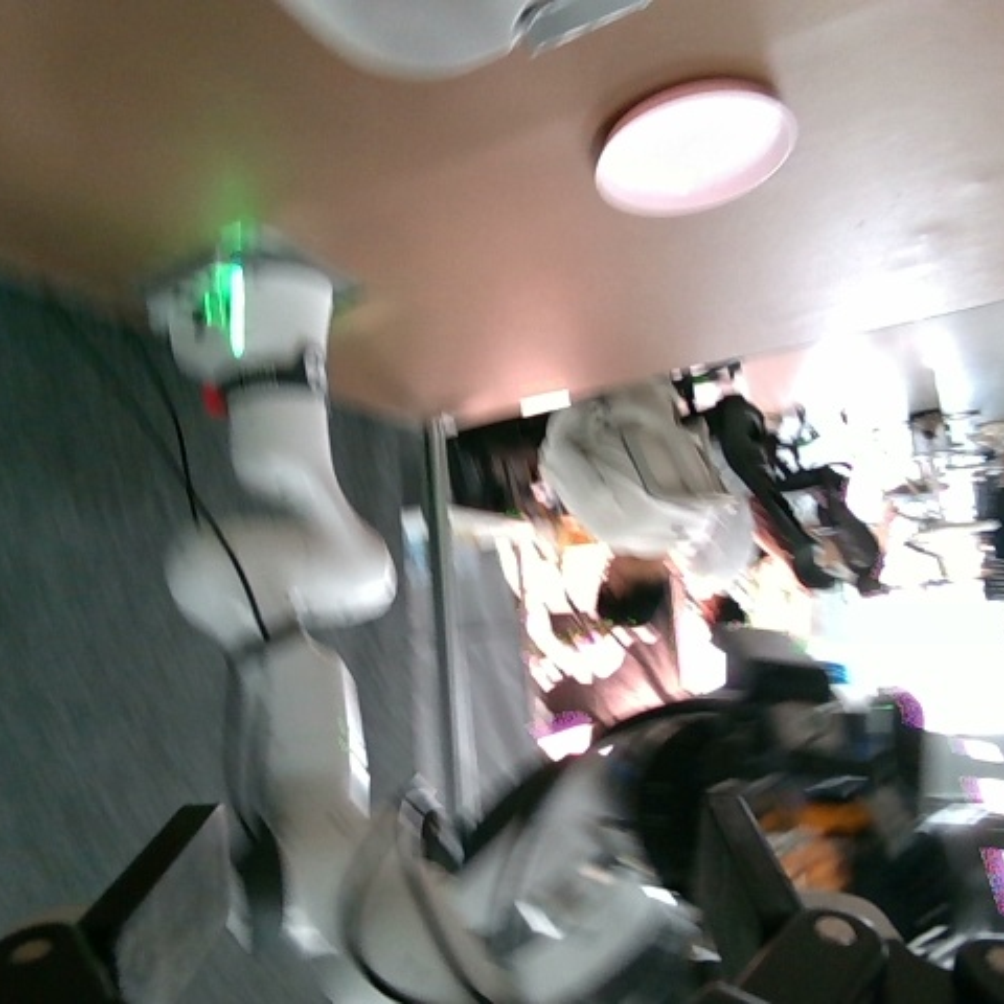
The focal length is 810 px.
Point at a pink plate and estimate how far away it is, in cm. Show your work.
Position in the image: (695, 147)
Opposite edges: (595, 166), (796, 126)
Apparent span = sqrt((796 - 595)^2 + (166 - 126)^2) = 205 px
True span: about 18.9 cm
Distance from the camera = focal length * true span / apparent span = 810 * 18.9 / 205 = 74.7 cm
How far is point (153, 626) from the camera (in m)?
1.024
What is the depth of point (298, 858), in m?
0.580
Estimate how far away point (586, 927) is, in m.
0.321
